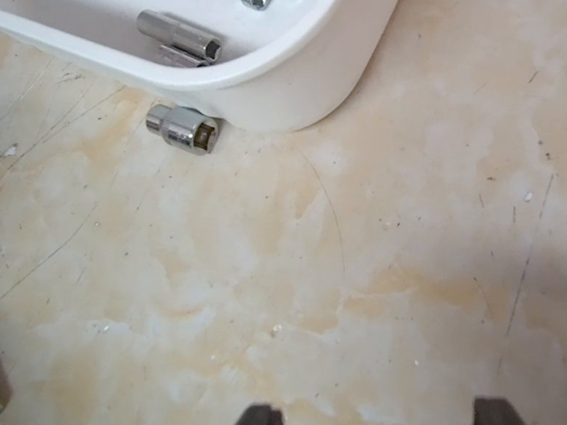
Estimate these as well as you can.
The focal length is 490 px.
**Question:** How far is the storage box seen at x=332, y=88 from pixel x=331, y=296? Tell me briefly.
**Answer:** Close to 7.5 centimeters.

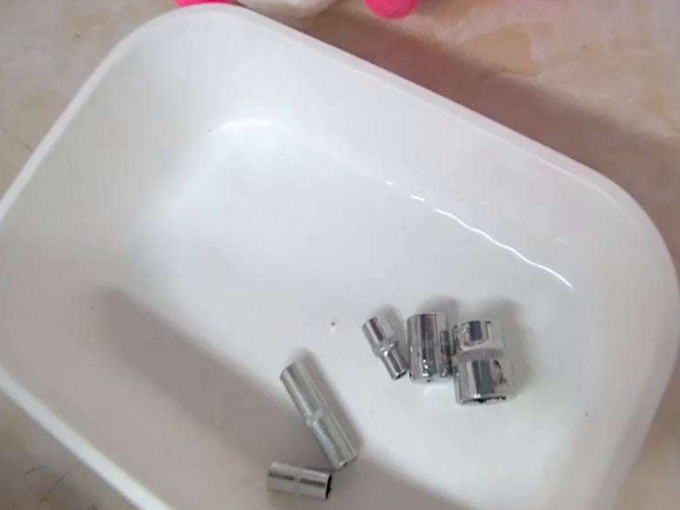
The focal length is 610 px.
**Question:** How far is the short socket seen at x=302, y=478 from pixel x=303, y=260? Tell me briefly.
**Answer:** Close to 9.1 centimeters.

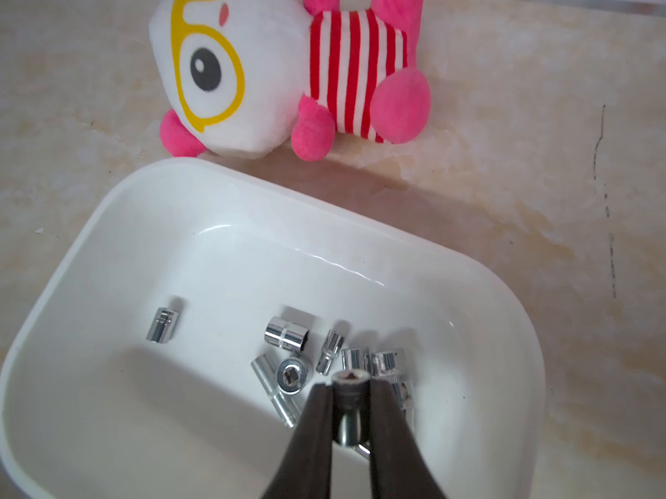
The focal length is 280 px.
**Question:** How far is the storage box seen at x=140, y=185 from pixel x=590, y=78? Tell me briefly.
**Answer:** Close to 35.4 centimeters.

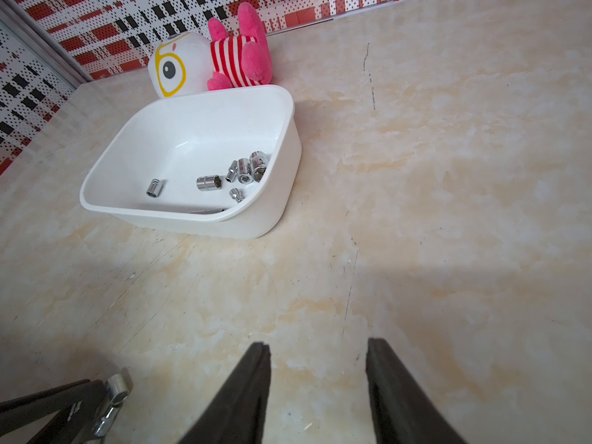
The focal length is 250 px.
**Question:** How far is the storage box seen at x=250, y=226 from pixel x=585, y=218? Tell me briefly.
**Answer:** Close to 27.8 centimeters.

